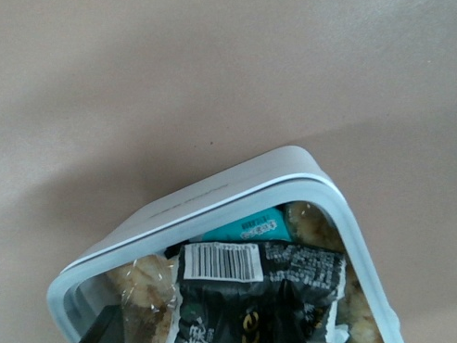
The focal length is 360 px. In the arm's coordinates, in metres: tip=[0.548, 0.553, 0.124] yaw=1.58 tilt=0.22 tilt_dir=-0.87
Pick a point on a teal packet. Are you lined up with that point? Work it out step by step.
Teal packet: pixel (266, 225)
Going straight down, the gripper lands at: (198, 318)
Error right in the picture: about 0.029 m
Error up in the picture: about 0.039 m
Picture right, in the arm's axes = (cos(yaw), sin(yaw)) = (cos(1.58), sin(1.58)) = (-0.009, 1.000)
Picture up, in the arm's axes = (-sin(yaw), cos(yaw)) = (-1.000, -0.009)
Move = error right * picture right + error up * picture up = 0.029 * (-0.009, 1.000) + 0.039 * (-1.000, -0.009) = (-0.039, 0.029) m
Goal = tip + move = (0.548, 0.553) + (-0.039, 0.029) = (0.509, 0.582) m
Length of the move = sqrt((-0.039)^2 + 0.029^2) = 0.049 m
Lined up (within 0.02 m)? 0.049 >= 0.02, so no
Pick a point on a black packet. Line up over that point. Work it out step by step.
Black packet: pixel (233, 285)
Going straight down, the gripper lands at: (198, 318)
Error right in the picture: about 0.016 m
Error up in the picture: about 0.020 m
Picture right, in the arm's axes = (cos(yaw), sin(yaw)) = (cos(1.58), sin(1.58)) = (-0.009, 1.000)
Picture up, in the arm's axes = (-sin(yaw), cos(yaw)) = (-1.000, -0.009)
Move = error right * picture right + error up * picture up = 0.016 * (-0.009, 1.000) + 0.020 * (-1.000, -0.009) = (-0.020, 0.016) m
Goal = tip + move = (0.548, 0.553) + (-0.020, 0.016) = (0.528, 0.569) m
Length of the move = sqrt((-0.020)^2 + 0.016^2) = 0.026 m
Already lined up (within 0.02 m)? 0.026 >= 0.02, so no
